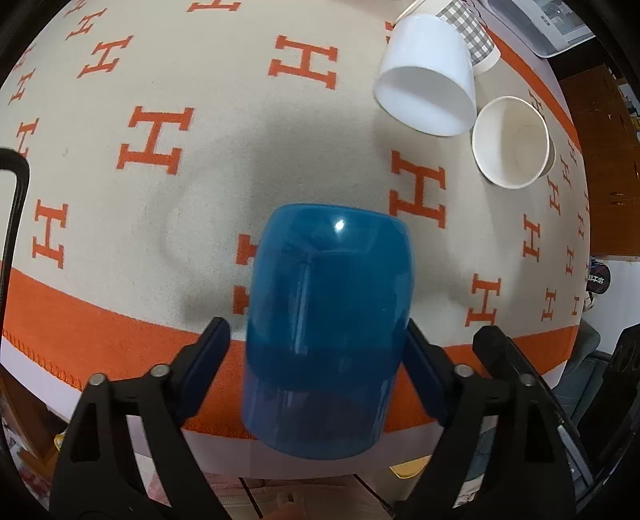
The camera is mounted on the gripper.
Operator: what is distance of the spot at pixel column 358, row 229 to the camera
1. 1.2 in
2. 2.4 in
3. 1.7 in
4. 3.5 in
Robot: 4.
Operator: Find the real distance, not the image one, between the spot at pixel column 457, row 353 and the spot at pixel column 520, row 179.
1. 3.5 in
2. 6.0 in
Robot: 2.
Operator: In the actual world, the spot at pixel column 287, row 404 is how far from the spot at pixel column 379, row 196?
1. 4.9 in
2. 7.4 in
3. 11.2 in
Robot: 1.
Operator: Compute the depth of the spot at pixel column 457, row 353 in camera coordinates.
1. 12.2 in
2. 6.6 in
Robot: 2.
Operator: How far is the spot at pixel column 522, row 307 from the spot at pixel column 358, row 229?
1. 9.7 in
2. 5.1 in
Robot: 1.
Operator: What's the range from the camera to the spot at pixel column 379, row 196?
1. 10.5 in
2. 19.1 in
3. 34.6 in
4. 5.8 in
Robot: 4.
Operator: In this picture, how far from the camera is the spot at pixel column 522, row 307?
1. 13.4 in
2. 7.6 in
Robot: 2.
